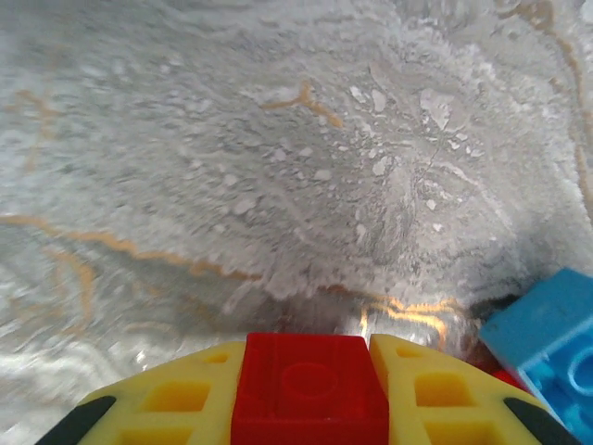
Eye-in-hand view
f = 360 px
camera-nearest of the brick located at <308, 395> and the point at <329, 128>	brick located at <308, 395>
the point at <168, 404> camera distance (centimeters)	6.3
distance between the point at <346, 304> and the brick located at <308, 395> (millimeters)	39
